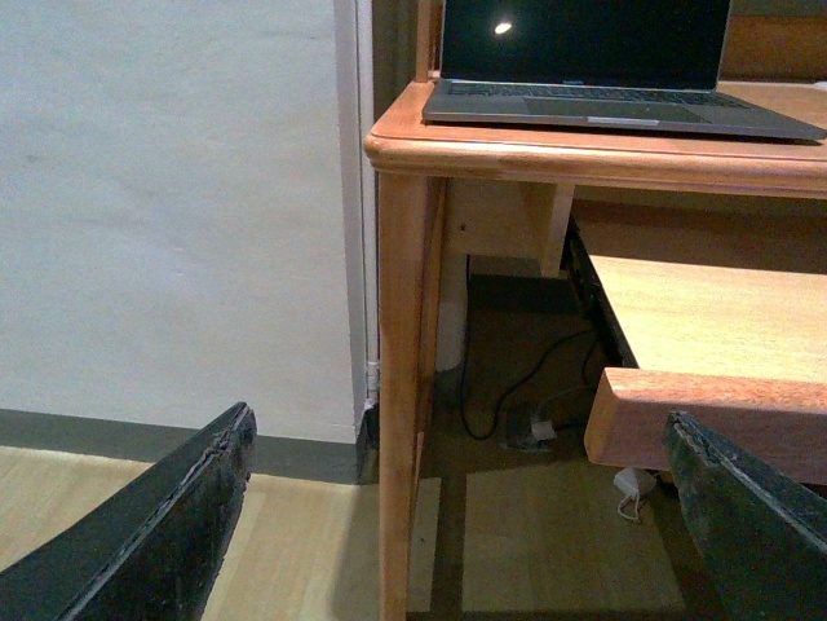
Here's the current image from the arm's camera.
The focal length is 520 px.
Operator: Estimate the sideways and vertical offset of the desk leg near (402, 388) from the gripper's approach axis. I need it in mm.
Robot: Left by 18 mm and down by 233 mm
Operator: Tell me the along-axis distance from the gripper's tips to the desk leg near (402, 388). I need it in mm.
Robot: About 312 mm
